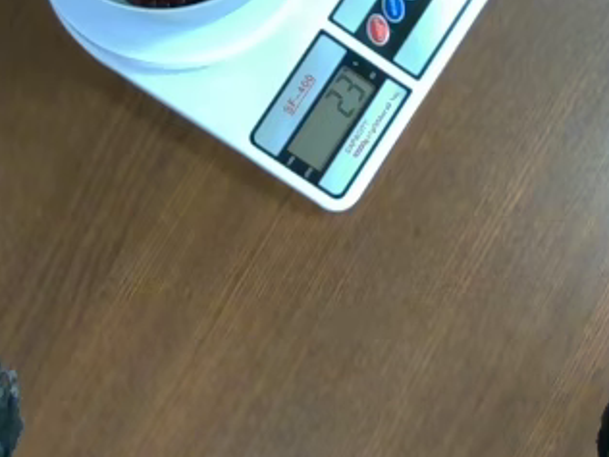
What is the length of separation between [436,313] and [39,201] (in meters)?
0.217

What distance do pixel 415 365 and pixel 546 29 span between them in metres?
0.191

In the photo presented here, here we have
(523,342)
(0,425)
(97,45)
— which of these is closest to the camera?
(0,425)

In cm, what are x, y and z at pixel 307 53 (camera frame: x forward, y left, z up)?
(31.1, -0.2, 8.8)

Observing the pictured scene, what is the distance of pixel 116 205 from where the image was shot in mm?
333

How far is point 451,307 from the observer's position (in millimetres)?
323

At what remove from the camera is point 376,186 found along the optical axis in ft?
1.074

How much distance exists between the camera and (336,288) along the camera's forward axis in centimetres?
32.6

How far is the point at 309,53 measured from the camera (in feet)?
1.017

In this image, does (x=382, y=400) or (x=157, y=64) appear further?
(x=382, y=400)

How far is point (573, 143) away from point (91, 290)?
26.4cm

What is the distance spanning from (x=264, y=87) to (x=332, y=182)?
0.058m

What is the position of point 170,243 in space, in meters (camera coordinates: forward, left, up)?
(0.331, 0.070, -0.008)

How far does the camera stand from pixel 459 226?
32.4 cm

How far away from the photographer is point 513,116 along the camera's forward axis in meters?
0.326

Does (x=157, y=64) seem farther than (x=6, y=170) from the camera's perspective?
No

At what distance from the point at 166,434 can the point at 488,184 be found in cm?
21.0

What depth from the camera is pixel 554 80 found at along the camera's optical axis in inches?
12.84

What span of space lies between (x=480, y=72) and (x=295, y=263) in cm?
14.1

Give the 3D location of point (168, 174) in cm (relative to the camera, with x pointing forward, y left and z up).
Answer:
(33.3, 7.2, 2.9)

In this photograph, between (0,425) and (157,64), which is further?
(157,64)

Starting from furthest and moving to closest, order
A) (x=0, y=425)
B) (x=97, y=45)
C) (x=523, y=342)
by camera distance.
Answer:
(x=523, y=342) → (x=97, y=45) → (x=0, y=425)

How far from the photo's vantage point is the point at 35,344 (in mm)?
331
